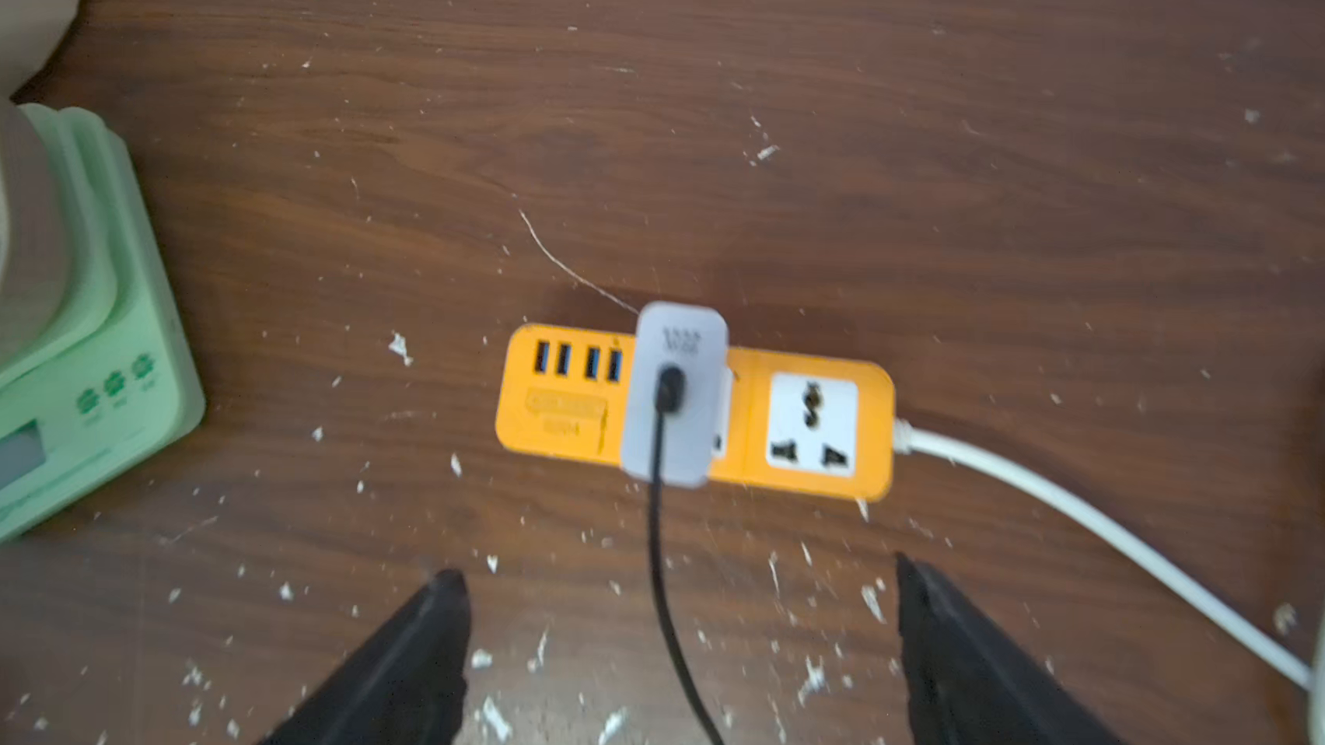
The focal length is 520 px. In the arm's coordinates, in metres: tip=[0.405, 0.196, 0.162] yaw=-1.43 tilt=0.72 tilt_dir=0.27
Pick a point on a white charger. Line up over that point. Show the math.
White charger: pixel (677, 398)
Going straight down, the gripper lands at: (718, 512)
Gap right in the image: about -0.009 m
Gap up in the image: about 0.040 m
Image right, in the arm's axes = (cos(yaw), sin(yaw)) = (cos(-1.43), sin(-1.43)) = (0.140, -0.990)
Image up, in the arm's axes = (-sin(yaw), cos(yaw)) = (0.990, 0.140)
Move = gap right * image right + gap up * image up = -0.009 * (0.140, -0.990) + 0.040 * (0.990, 0.140) = (0.038, 0.015) m
Target = tip + move = (0.405, 0.196) + (0.038, 0.015) = (0.443, 0.211) m
Distance to move = sqrt(0.038^2 + 0.015^2) = 0.041 m
Lined up before the move (within 0.02 m)? 0.041 >= 0.02, so no
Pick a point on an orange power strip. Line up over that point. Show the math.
Orange power strip: pixel (559, 436)
Going straight down, the gripper lands at: (718, 512)
Gap right in the image: about -0.064 m
Gap up in the image: about 0.029 m
Image right, in the arm's axes = (cos(yaw), sin(yaw)) = (cos(-1.43), sin(-1.43)) = (0.140, -0.990)
Image up, in the arm's axes = (-sin(yaw), cos(yaw)) = (0.990, 0.140)
Move = gap right * image right + gap up * image up = -0.064 * (0.140, -0.990) + 0.029 * (0.990, 0.140) = (0.020, 0.067) m
Target = tip + move = (0.405, 0.196) + (0.020, 0.067) = (0.425, 0.263) m
Distance to move = sqrt(0.020^2 + 0.067^2) = 0.070 m
Lined up before the move (within 0.02 m)? 0.070 >= 0.02, so no
